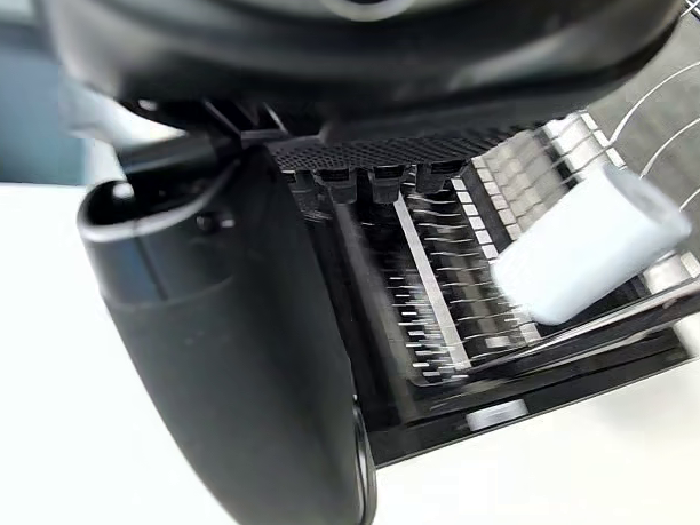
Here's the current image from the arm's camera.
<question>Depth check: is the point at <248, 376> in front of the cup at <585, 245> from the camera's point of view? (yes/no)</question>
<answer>yes</answer>
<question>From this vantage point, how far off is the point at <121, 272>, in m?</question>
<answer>0.04 m</answer>
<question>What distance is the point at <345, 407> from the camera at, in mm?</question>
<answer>76 mm</answer>
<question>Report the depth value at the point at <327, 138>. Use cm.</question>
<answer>6 cm</answer>
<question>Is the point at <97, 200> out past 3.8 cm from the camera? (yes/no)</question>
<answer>yes</answer>
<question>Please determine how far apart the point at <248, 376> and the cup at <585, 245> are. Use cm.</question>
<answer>28 cm</answer>
